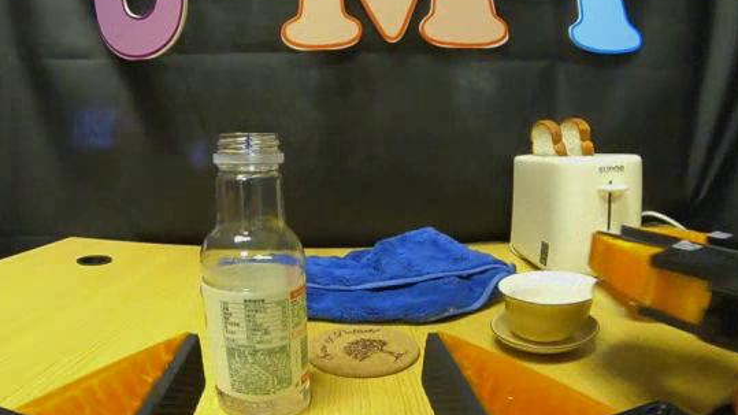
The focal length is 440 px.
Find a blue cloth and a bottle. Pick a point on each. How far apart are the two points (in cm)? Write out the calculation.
Blue cloth: at (418, 278), depth ~ 45.4 cm
Bottle: at (253, 255), depth ~ 24.4 cm
Gap across the image ~ 17.4 cm
Depth gap = 45.4 - 24.4 = 21.0 cm
Straight-line distance = sqrt(gap across the image**2 + depth gap**2) = sqrt(17.4**2 + 21.0**2) = 27.3 cm
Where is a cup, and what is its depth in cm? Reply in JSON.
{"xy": [552, 323], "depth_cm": 29.7}
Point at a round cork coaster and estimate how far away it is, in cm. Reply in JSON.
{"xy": [356, 351], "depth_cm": 34.8}
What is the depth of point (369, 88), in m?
0.694
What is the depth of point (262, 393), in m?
0.244
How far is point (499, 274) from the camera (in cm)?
43.9
